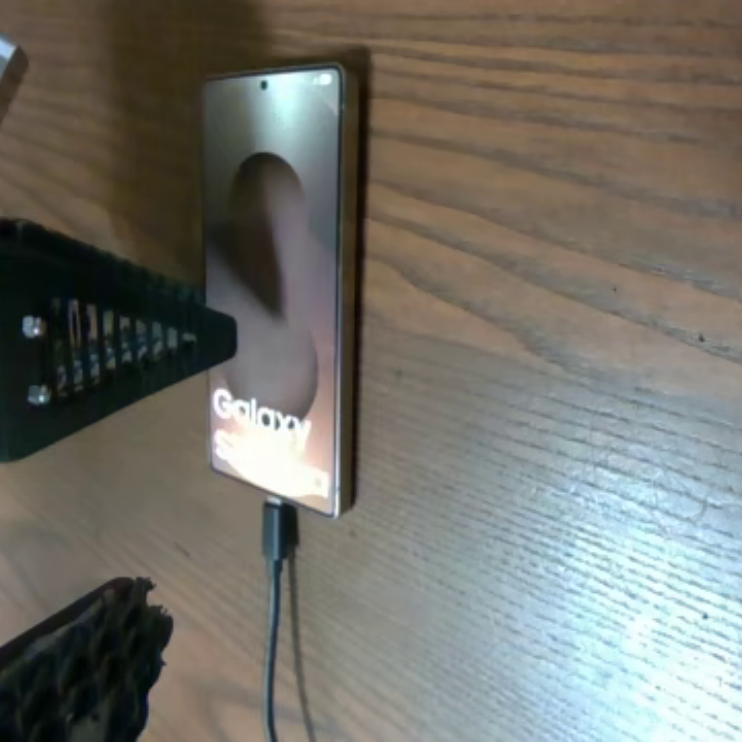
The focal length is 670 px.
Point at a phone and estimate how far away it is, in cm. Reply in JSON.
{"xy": [279, 112], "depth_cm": 23.4}
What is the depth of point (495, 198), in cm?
20.3
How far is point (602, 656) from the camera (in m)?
0.208
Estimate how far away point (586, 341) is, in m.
0.195
